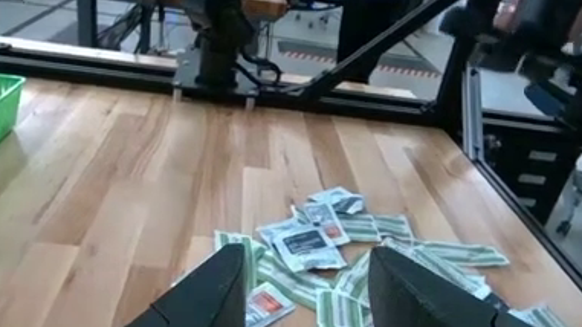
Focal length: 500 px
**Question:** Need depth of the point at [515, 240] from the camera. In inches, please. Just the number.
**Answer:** 20.7

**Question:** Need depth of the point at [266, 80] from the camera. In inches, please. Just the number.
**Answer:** 31.6

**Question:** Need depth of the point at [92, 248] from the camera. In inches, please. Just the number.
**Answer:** 15.8

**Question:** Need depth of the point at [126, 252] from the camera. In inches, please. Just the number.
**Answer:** 15.8

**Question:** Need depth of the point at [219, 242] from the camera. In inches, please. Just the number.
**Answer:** 17.1

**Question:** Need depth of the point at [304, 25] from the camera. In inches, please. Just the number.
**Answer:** 185.4

